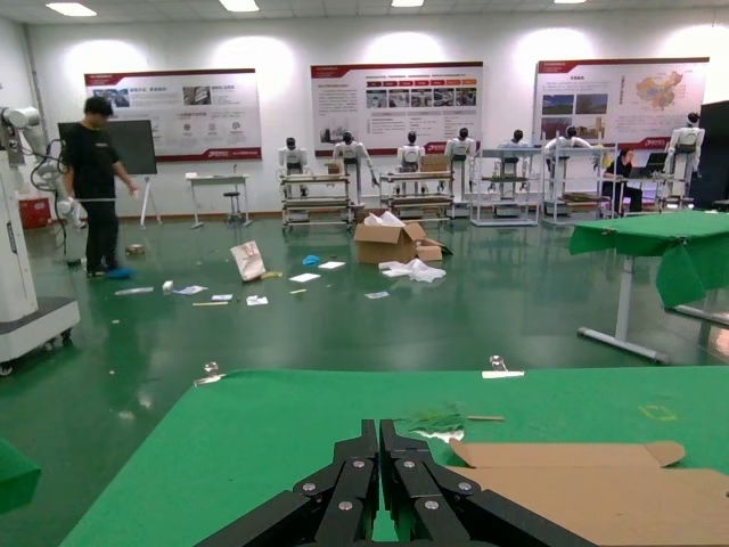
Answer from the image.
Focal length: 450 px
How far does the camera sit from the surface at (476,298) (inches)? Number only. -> 132.7
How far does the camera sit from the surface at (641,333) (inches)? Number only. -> 105.4
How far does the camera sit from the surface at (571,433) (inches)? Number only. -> 24.6
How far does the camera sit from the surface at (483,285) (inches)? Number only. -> 145.3
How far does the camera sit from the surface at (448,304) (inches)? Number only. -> 128.1
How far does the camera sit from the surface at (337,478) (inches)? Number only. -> 4.9
